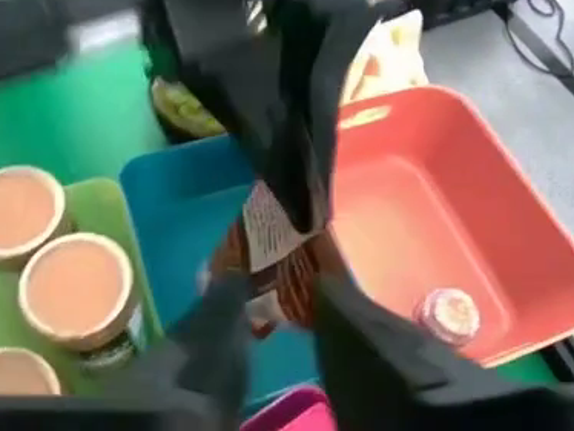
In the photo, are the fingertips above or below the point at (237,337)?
In the photo, the fingertips are above the point at (237,337).
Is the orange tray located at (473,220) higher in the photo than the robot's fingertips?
Yes.
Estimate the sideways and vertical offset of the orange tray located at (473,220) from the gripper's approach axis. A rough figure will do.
Go 7 inches to the right and 4 inches down.
